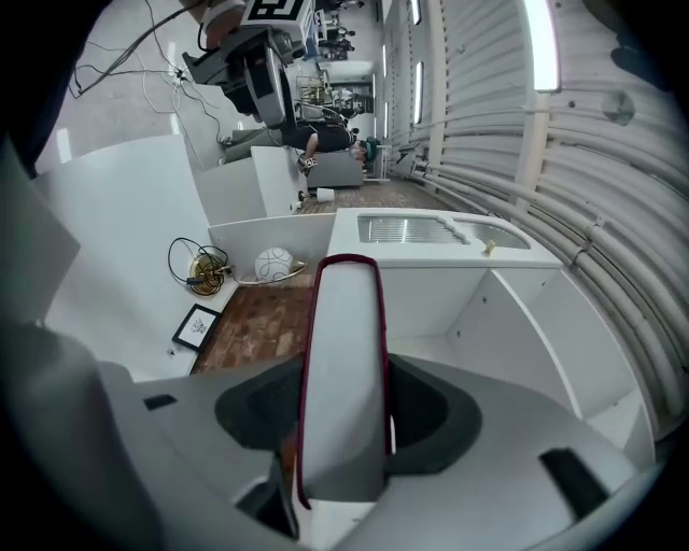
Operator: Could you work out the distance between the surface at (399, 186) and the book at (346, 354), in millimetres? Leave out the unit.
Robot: 3102
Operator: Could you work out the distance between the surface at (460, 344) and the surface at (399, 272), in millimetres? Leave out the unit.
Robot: 274
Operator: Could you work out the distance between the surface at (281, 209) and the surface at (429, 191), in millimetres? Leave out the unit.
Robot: 2332
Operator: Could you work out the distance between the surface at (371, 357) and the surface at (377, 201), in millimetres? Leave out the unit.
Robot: 1921
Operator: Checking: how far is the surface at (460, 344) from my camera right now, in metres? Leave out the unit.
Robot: 0.34
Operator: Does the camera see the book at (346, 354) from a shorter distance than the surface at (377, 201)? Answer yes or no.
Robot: yes
